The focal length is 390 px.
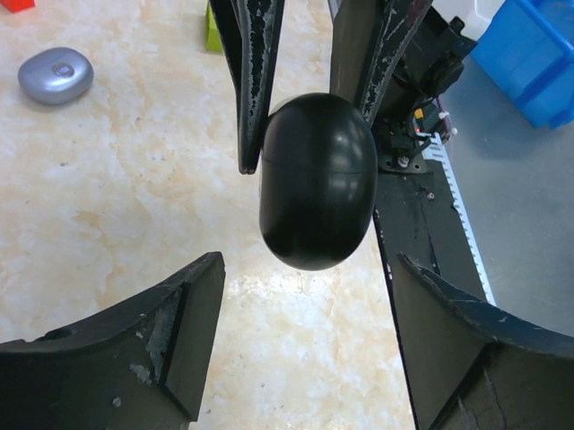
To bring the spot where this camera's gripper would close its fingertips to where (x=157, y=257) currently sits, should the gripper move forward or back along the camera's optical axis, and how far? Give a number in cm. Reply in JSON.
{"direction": "forward", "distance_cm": 18.5}

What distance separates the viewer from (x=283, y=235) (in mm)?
76

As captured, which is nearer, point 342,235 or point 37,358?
point 37,358

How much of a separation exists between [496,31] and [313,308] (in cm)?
54.2

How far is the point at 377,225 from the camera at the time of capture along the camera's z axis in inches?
16.61

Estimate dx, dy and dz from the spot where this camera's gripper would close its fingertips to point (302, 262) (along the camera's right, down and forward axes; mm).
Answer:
(-4, -10, -69)

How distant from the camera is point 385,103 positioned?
0.465 m

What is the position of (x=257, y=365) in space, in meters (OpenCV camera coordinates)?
(-0.023, 0.123, 0.317)

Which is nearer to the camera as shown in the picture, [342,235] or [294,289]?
[342,235]

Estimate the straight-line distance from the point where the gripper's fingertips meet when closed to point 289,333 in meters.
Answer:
0.205

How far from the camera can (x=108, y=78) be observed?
0.404 metres

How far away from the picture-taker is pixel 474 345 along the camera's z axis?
7.1cm

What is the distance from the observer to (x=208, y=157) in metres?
0.396

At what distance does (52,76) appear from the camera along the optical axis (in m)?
0.357

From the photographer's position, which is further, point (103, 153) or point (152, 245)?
point (103, 153)

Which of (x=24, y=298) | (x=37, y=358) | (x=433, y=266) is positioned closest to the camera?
(x=37, y=358)

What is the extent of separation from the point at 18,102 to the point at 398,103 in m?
0.390

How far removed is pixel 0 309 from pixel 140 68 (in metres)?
0.269

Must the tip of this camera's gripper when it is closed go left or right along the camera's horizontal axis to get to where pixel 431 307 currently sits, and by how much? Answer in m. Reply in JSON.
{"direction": "right", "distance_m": 0.030}

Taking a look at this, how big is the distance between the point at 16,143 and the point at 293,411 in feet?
1.069

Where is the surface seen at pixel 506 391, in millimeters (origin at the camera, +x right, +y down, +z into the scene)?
(35, 28, 60)

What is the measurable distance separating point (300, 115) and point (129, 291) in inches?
11.08

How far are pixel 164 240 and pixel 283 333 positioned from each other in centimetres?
13.1

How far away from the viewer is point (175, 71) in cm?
43.6

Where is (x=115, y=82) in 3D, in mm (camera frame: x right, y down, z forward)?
(-176, -136, 404)

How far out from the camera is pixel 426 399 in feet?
0.332

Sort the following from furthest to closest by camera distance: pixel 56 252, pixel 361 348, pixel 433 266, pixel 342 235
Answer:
pixel 433 266 > pixel 361 348 > pixel 56 252 > pixel 342 235
